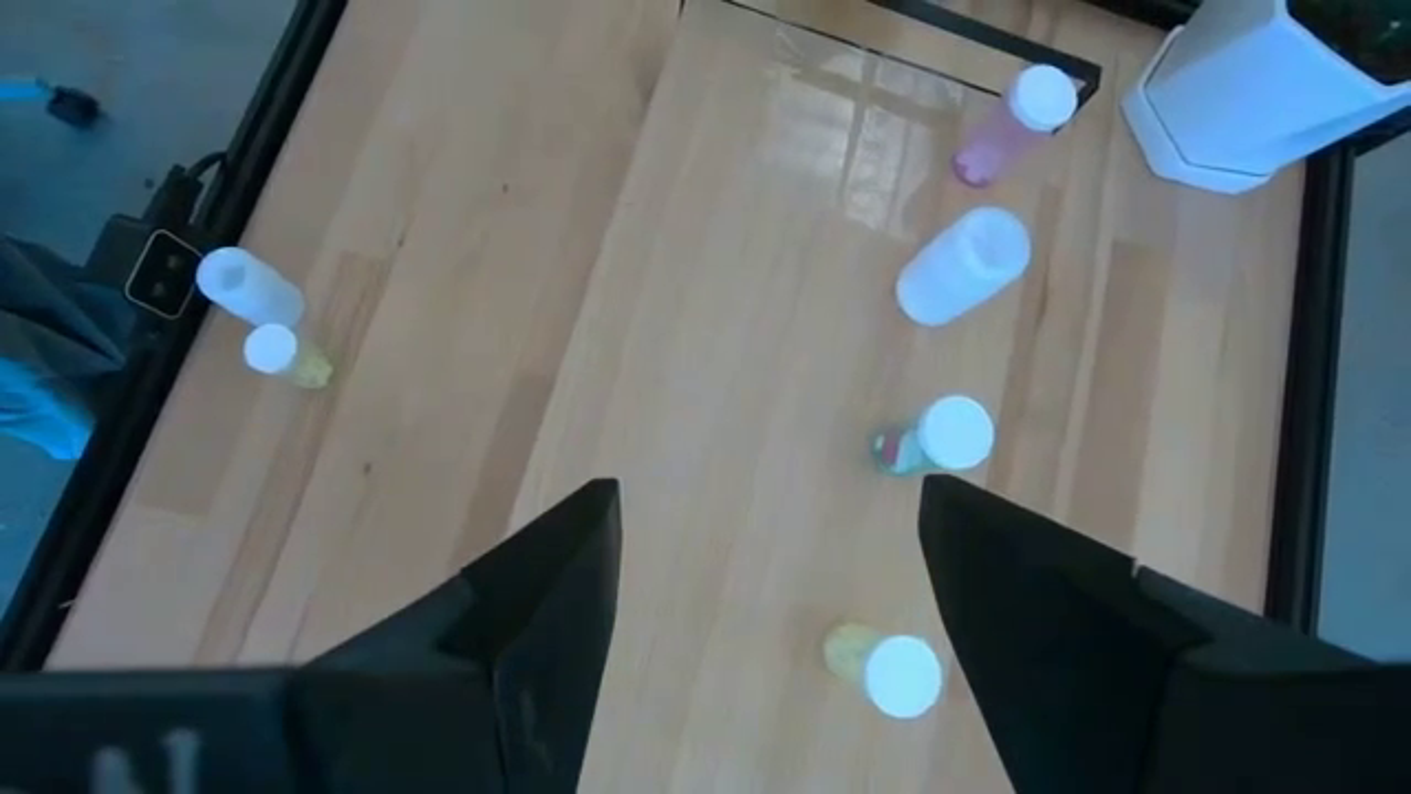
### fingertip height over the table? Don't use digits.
Eight inches.

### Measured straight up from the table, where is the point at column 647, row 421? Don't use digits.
Zero inches.

